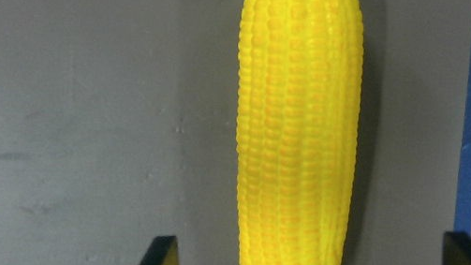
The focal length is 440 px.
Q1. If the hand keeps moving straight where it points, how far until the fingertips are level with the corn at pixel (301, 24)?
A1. 0.3 inches.

